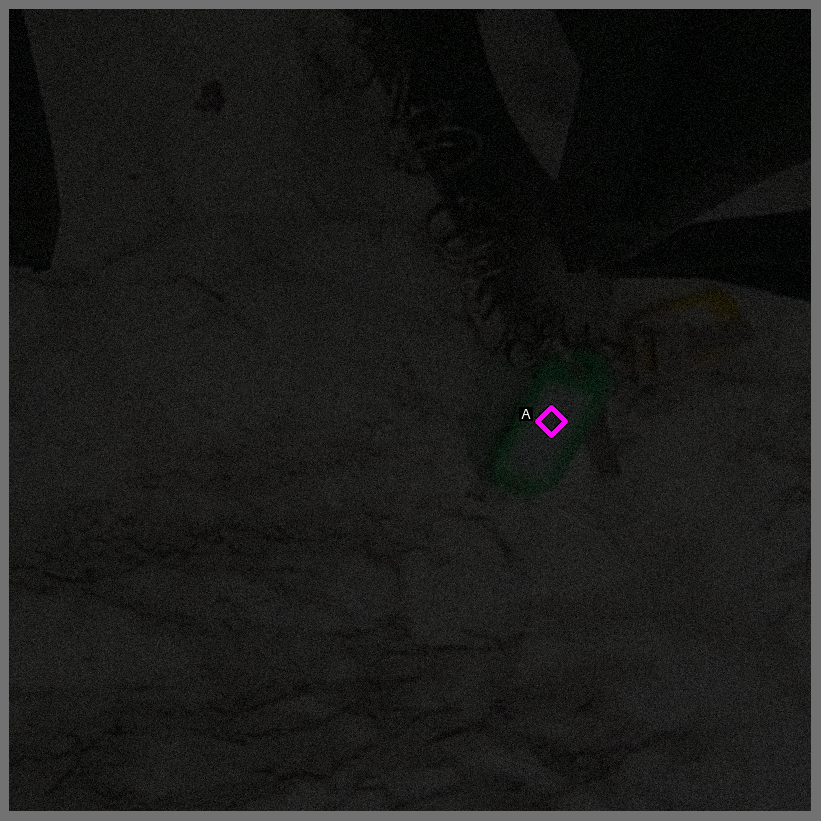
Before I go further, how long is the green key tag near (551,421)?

Roughly 4.8 cm.

